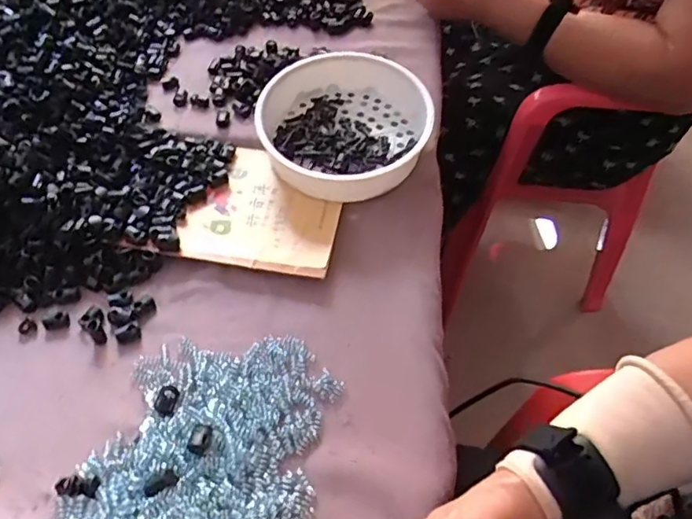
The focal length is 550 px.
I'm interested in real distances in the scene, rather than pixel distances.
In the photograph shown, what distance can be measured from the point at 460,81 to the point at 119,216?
55.9 cm

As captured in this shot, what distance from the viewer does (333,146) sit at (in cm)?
53.3

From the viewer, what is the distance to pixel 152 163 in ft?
1.671

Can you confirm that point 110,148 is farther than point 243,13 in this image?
No

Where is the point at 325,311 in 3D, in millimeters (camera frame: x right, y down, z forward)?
(-18, 43, 449)

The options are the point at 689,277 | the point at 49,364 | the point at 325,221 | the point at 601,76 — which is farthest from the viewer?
the point at 689,277

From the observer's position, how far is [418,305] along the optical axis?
0.461 meters

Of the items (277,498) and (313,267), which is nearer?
(277,498)

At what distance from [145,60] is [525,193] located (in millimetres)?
571

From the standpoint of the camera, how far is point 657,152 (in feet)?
2.619

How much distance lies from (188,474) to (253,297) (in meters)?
0.152

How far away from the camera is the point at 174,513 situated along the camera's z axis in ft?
1.113

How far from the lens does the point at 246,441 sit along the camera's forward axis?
0.374 metres

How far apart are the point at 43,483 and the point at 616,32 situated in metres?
0.684

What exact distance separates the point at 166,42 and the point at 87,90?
137mm

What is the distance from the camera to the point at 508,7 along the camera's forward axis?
664 millimetres

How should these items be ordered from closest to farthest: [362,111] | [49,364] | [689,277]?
1. [49,364]
2. [362,111]
3. [689,277]

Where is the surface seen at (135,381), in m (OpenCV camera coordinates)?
(-0.160, 0.093, 0.404)

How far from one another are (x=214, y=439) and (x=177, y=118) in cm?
34.3

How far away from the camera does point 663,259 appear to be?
5.313 feet

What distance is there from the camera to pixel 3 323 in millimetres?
429

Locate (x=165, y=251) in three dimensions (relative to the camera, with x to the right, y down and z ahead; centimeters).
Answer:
(-15.7, -0.7, 46.1)

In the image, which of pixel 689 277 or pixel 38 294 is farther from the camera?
pixel 689 277
